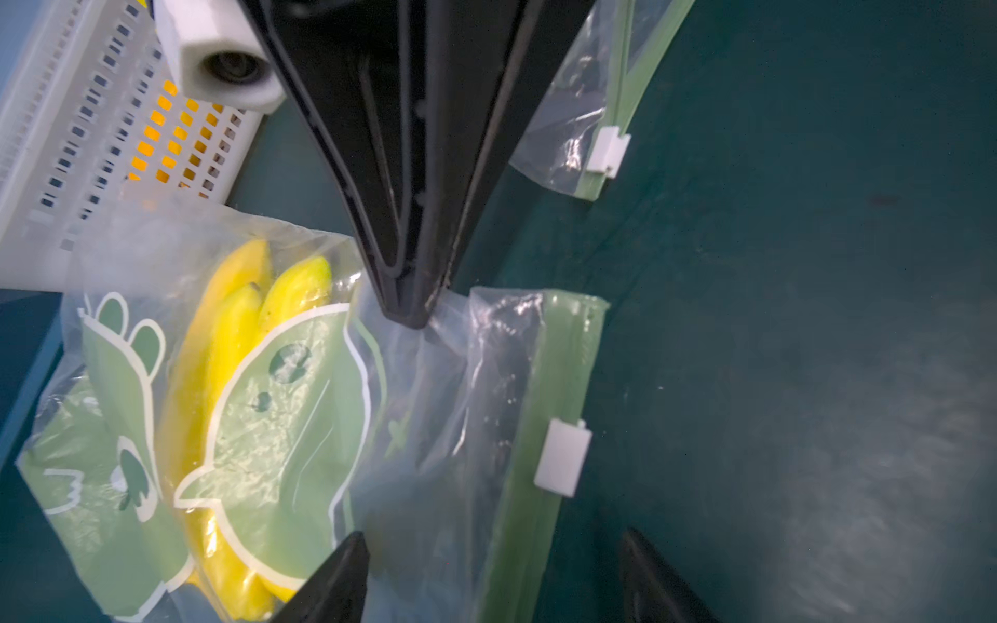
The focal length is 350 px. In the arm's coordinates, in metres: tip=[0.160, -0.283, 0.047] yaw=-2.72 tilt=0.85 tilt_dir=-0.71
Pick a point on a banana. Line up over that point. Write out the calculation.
Banana: pixel (226, 334)
Where the gripper would land: (541, 497)
Offset right in the picture ≈ -0.136 m
Offset up in the picture ≈ 0.063 m
Picture right, in the arm's axes = (cos(yaw), sin(yaw)) = (cos(-2.72), sin(-2.72)) = (-0.912, -0.409)
Picture up, in the arm's axes = (-sin(yaw), cos(yaw)) = (0.409, -0.912)
Move = offset right × picture right + offset up × picture up = -0.136 × (-0.912, -0.409) + 0.063 × (0.409, -0.912) = (0.150, -0.002) m
Goal = tip + move = (0.160, -0.283) + (0.150, -0.002) = (0.310, -0.285) m
Length of the move = √(0.150² + (-0.002)²) = 0.150 m
Lined up already (within 0.02 m)? 0.150 ≥ 0.02, so no
